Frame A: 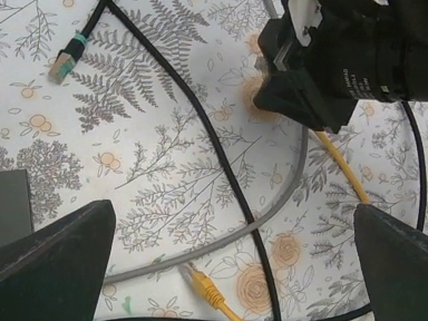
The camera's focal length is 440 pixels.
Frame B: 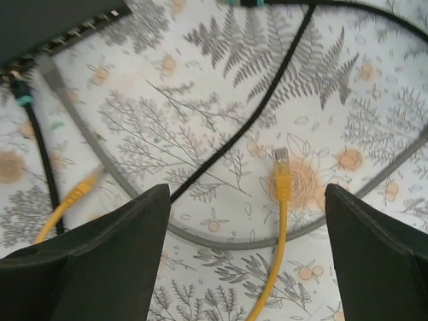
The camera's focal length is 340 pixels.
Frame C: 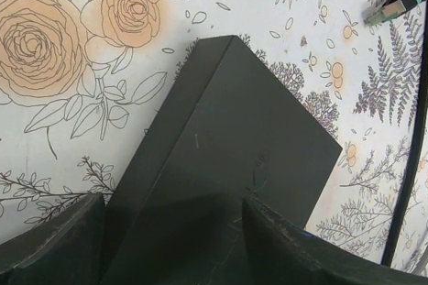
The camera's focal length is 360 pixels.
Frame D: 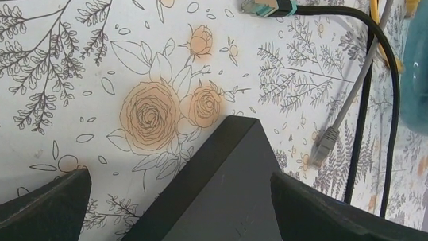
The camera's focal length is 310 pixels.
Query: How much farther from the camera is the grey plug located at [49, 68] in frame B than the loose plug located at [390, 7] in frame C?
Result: 2.4 inches
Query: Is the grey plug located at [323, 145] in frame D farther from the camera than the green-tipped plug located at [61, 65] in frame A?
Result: no
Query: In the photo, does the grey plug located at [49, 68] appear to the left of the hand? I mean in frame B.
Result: yes
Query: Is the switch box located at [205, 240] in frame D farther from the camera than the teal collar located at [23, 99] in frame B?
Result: no
